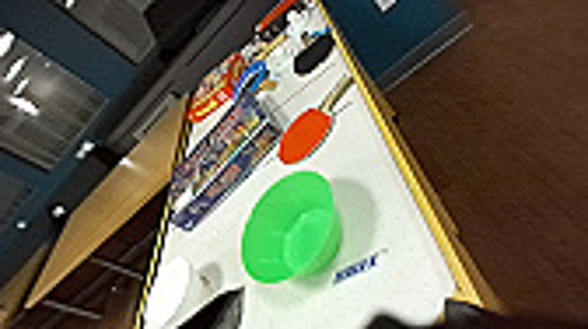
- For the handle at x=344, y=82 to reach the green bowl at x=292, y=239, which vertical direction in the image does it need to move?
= down
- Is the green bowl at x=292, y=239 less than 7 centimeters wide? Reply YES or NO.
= NO
